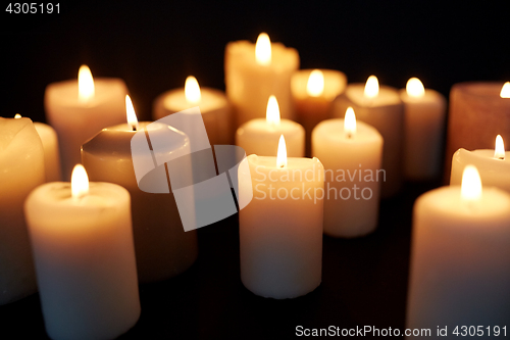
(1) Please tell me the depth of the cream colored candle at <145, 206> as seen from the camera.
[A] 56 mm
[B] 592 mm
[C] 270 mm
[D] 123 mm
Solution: B
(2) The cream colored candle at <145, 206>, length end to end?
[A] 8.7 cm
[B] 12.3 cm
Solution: B
